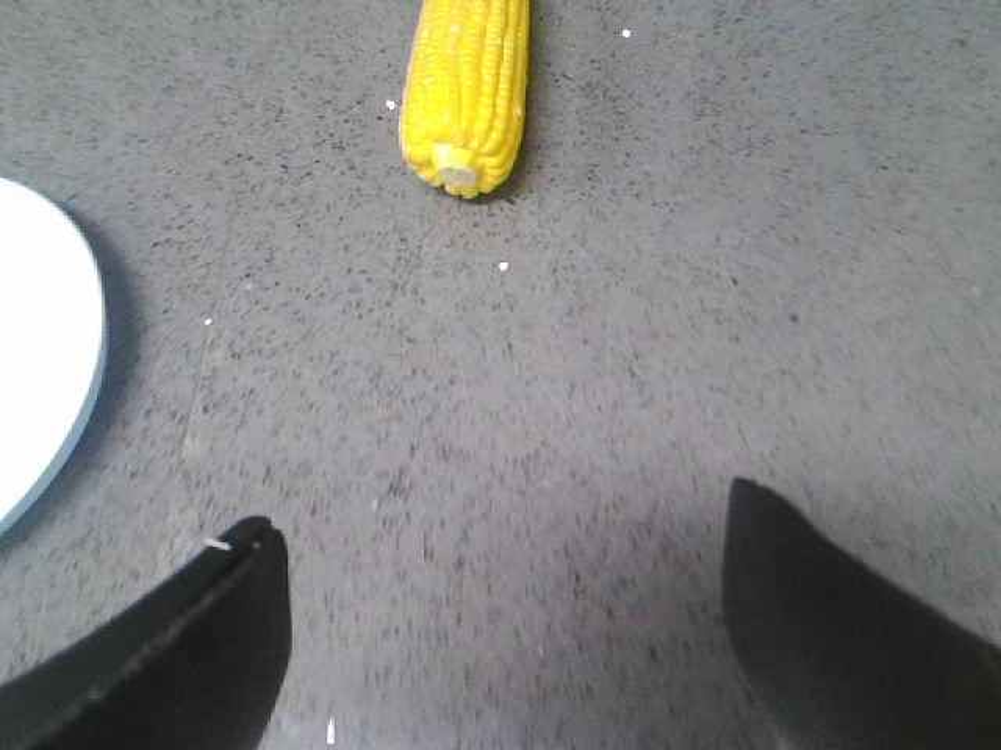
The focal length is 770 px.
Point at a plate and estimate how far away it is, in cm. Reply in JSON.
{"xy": [53, 344], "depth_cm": 31.1}
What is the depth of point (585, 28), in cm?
38.4
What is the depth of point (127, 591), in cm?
27.6
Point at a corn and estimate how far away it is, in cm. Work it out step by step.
Pixel: (466, 71)
Edge pixels: (404, 92), (524, 101)
Size in pixels = sqrt((524 - 404)^2 + (101 - 92)^2) = 120 px
Actual size ≈ 5.0 cm
Depth = focal length * actual size / size in pixels = 770 * 5.0 / 120 = 32.1 cm
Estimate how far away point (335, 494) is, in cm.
28.9
